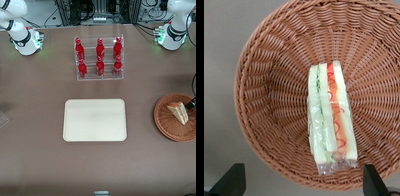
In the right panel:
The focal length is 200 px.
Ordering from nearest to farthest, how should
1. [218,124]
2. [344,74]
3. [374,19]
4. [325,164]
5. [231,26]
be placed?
1. [325,164]
2. [374,19]
3. [344,74]
4. [231,26]
5. [218,124]

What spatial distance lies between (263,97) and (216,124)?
115mm

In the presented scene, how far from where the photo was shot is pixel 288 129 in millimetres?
342

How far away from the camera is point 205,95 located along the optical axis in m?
0.366

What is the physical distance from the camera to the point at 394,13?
245 millimetres

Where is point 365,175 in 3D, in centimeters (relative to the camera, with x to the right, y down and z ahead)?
(4.3, 5.2, 13.0)

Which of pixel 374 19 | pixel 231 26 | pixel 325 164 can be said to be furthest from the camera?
pixel 231 26

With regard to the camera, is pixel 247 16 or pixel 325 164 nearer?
pixel 325 164

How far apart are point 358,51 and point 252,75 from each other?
6.45 inches

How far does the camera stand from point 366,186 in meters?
0.131

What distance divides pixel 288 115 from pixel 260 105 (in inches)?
1.84

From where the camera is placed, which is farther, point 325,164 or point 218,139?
point 218,139

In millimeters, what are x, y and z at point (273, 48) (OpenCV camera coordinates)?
(-42, -73, 304)

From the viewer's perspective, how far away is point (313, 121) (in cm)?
24.0

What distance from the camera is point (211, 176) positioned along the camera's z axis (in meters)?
0.405

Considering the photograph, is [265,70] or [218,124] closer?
[265,70]

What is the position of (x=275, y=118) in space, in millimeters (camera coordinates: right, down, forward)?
(-44, 35, 345)

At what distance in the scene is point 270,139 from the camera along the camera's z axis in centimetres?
32.6

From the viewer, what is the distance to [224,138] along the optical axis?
1.251 feet

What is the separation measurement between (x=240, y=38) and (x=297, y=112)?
0.492 feet

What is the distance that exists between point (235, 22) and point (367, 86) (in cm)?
23.1

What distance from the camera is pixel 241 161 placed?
388 millimetres
